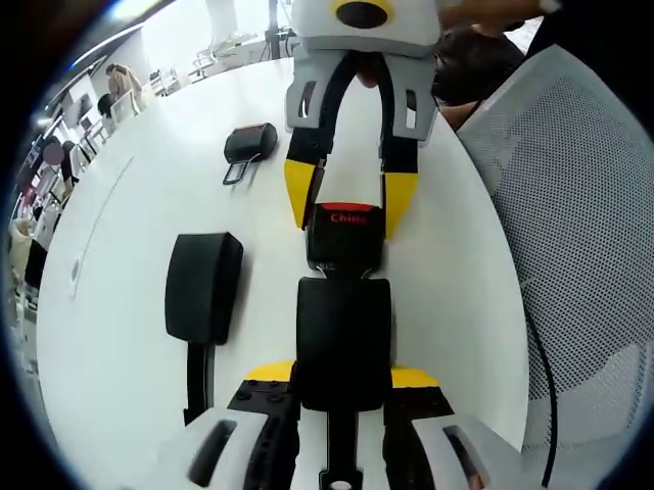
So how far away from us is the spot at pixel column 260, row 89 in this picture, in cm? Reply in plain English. It's roughly 27.6 cm from the lens.
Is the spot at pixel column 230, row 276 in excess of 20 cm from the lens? no
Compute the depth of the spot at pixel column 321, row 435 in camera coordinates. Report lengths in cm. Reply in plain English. The spot at pixel column 321, row 435 sits about 10.0 cm away.
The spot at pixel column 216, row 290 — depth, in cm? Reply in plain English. About 11.6 cm from the camera.
